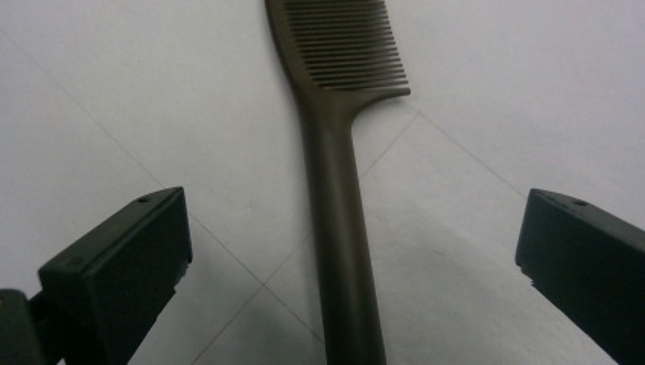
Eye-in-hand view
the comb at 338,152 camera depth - 12.5cm.
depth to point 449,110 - 13.7cm.
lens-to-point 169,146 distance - 13.5cm.
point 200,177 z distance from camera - 13.2cm.
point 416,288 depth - 12.4cm.
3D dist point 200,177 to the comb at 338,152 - 5.6cm.
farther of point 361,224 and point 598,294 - Point 361,224.
